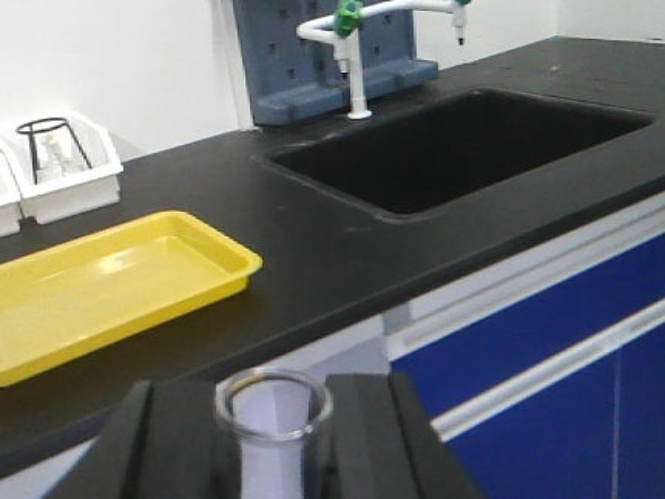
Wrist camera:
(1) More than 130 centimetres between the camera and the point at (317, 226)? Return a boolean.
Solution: false
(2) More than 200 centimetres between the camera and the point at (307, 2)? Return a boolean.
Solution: false
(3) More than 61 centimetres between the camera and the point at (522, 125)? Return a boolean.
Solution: true
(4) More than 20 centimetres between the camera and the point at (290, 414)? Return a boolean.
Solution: false
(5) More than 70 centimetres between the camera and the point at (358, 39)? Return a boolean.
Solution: true
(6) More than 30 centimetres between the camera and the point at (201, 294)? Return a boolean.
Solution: true
